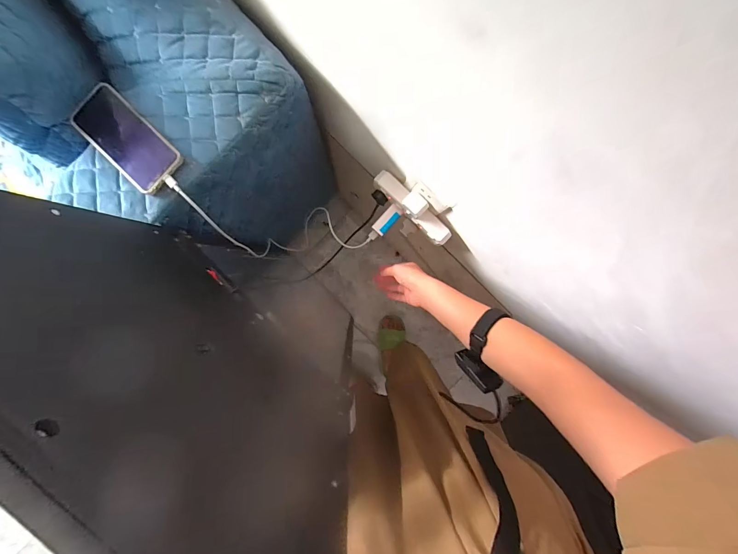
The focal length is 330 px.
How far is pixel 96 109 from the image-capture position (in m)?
0.524

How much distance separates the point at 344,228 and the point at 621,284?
1.094 meters

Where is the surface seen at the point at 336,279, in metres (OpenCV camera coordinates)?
(-0.137, 0.011, 1.377)

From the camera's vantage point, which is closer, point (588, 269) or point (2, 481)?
point (2, 481)

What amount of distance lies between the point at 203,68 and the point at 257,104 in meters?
0.088

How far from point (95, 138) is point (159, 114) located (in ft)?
0.327

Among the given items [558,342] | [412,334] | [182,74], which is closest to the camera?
[182,74]

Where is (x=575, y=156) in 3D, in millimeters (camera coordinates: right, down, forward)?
(159, -93, 254)

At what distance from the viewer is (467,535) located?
40.0cm

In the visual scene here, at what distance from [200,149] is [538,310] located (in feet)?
2.131

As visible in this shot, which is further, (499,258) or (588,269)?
(499,258)

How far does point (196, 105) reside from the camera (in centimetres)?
48.6

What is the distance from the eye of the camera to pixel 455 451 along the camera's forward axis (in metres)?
0.522

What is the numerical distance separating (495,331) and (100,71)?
77.8cm

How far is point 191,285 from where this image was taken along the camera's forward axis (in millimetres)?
452

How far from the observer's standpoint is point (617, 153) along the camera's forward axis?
0.231m

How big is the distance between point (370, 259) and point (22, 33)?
3.630 feet

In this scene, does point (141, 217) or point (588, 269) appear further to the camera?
point (141, 217)

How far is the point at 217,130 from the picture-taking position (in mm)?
490

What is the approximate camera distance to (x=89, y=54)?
565 millimetres

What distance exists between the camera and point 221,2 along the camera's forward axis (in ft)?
1.556

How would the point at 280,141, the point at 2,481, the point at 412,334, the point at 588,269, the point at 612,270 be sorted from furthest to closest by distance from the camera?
1. the point at 412,334
2. the point at 280,141
3. the point at 588,269
4. the point at 612,270
5. the point at 2,481

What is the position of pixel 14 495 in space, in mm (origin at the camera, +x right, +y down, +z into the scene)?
(-136, 84, 127)
